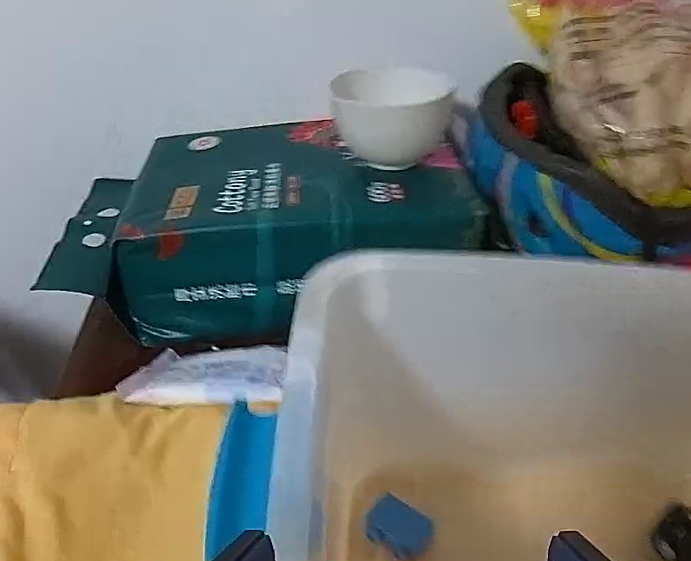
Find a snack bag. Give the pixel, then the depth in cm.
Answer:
(671, 90), 44.5 cm

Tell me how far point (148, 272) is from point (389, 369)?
0.235 m

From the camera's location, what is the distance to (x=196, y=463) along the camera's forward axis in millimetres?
360

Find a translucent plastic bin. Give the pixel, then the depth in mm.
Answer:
[591, 332], 287 mm

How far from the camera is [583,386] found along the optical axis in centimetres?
30.8

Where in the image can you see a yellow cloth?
(98, 475)

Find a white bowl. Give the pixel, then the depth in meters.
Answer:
(391, 115), 0.471 meters

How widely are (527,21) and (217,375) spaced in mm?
407

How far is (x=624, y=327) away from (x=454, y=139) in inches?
12.60

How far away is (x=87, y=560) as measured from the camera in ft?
0.999

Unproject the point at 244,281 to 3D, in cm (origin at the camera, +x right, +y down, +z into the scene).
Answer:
(-7.1, 0.0, 47.2)

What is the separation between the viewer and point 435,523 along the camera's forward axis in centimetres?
33.0

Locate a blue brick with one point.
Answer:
(398, 524)

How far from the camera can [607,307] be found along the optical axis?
278 millimetres

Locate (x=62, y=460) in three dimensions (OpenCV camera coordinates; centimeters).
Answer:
(-16.4, 9.6, 34.7)

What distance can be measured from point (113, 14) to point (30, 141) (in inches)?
6.07

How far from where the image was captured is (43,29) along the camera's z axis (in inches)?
21.49

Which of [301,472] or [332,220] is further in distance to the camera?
[332,220]

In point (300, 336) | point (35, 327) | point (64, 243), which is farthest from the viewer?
point (35, 327)

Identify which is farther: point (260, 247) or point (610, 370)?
point (260, 247)

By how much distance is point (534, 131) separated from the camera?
0.489m

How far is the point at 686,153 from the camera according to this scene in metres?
0.431

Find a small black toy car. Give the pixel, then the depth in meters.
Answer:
[685,535], 0.297 meters
